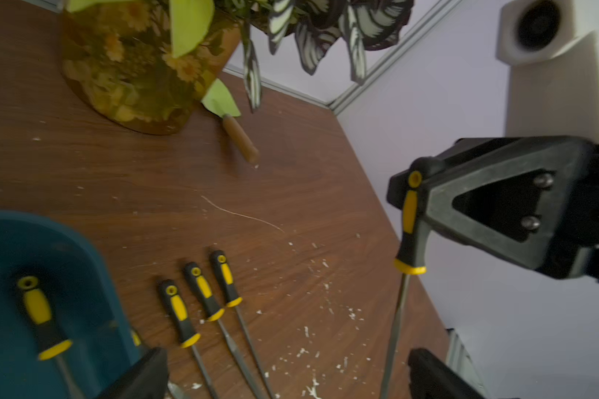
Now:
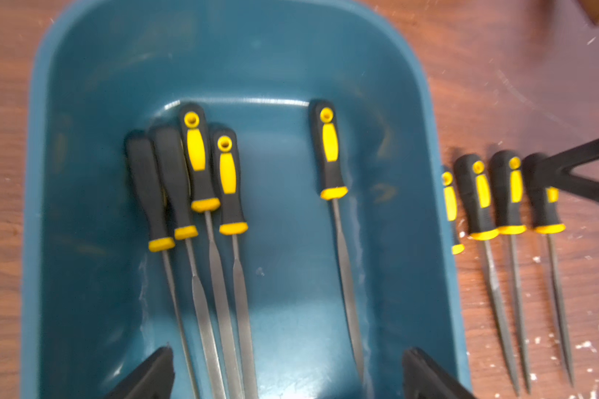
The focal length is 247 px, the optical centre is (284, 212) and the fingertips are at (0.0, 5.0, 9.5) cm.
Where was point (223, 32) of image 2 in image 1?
out of view
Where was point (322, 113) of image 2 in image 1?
[20, 282]
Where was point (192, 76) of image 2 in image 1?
out of view
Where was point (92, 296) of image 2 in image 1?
out of view
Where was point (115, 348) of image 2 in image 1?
out of view
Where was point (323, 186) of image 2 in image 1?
[39, 349]
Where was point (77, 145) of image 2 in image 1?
out of view
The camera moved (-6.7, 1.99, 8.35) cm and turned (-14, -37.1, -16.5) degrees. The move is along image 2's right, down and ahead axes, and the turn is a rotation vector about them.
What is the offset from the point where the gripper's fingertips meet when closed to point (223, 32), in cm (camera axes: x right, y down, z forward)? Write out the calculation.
In image 1: out of view, so can't triangulate
Depth by eye ~ 12.3 cm
Right of the camera ~ -3.1 cm
Down from the camera ~ -8.4 cm
Offset = (right, down, depth) - fingertips = (-3.1, -8.4, 12.3) - (0.0, 5.0, 9.5) = (-3.1, -13.4, 2.8) cm
Between the fingers? no
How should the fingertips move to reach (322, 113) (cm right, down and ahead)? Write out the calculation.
In image 1: (20, 282)
Lens distortion: small
Without the rotation = (20, 282) rotated by (14, 37.1, 16.5) degrees = (243, 173)
Parallax in x = 243 - 322 = -79 px
Pixels from centre = 243 - 284 = -41 px
Depth = (focal length * move right - pixels from centre * move ahead) / parallax = (247 * (-6.7) - (-41) * 8.35) / (-79) = (-1654.9 - (-342.35)) / (-79) = -1312.55 / (-79) = 16.6 cm
Right of the camera ~ 2.5 cm
Down from the camera ~ -6.2 cm
Offset = (right, down, depth) - fingertips = (2.5, -6.2, 16.6) - (0.0, 5.0, 9.5) = (2.5, -11.2, 7.1) cm
Between the fingers? no
